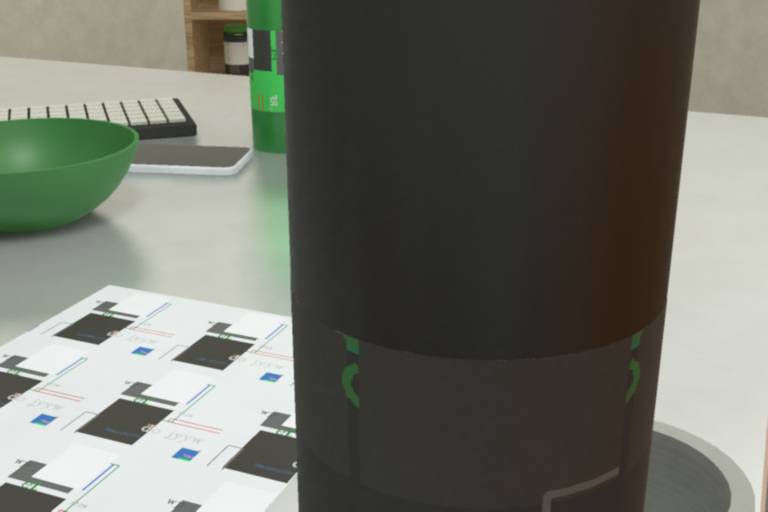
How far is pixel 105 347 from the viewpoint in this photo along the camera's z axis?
549mm

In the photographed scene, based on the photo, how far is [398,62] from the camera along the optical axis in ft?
0.584

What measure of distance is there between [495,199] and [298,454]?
92 millimetres

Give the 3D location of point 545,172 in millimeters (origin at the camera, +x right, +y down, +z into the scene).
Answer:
(30, -15, 181)

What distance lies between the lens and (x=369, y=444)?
21.0 centimetres

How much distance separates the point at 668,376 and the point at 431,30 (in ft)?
1.268

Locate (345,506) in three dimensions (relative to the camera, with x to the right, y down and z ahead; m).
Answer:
(-0.009, 0.056, 0.221)

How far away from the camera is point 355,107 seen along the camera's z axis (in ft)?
0.610

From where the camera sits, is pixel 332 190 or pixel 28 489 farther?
pixel 28 489

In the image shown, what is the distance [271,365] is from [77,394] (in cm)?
10.0

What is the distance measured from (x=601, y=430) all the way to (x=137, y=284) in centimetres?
47.5

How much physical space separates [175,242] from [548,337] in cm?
54.7

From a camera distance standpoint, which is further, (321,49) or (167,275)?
(167,275)

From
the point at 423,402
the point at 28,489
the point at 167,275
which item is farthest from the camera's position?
the point at 167,275

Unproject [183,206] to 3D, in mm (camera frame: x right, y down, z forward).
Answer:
(-160, -39, 787)

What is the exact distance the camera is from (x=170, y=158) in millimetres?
894

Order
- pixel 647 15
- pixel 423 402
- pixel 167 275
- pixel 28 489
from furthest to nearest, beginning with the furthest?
pixel 167 275
pixel 28 489
pixel 423 402
pixel 647 15

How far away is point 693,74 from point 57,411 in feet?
9.923

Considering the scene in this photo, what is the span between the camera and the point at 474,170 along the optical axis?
0.593ft

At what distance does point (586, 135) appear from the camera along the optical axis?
0.594 ft

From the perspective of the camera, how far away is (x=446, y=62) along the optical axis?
0.175 meters

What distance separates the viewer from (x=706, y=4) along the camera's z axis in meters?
3.106

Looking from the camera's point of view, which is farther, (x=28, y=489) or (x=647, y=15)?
(x=28, y=489)
